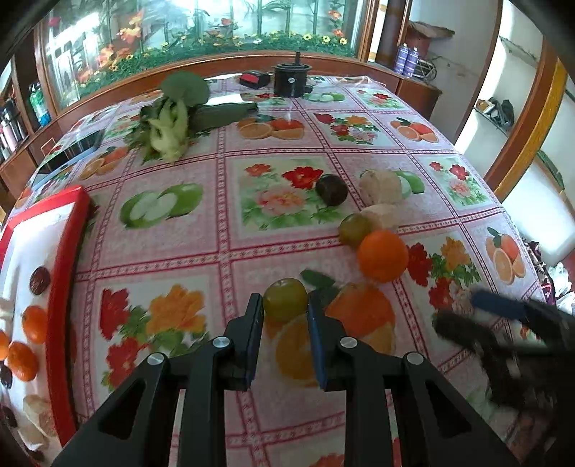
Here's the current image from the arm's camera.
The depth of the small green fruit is 114mm.
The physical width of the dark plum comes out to 25mm.
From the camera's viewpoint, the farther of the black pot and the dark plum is the black pot.
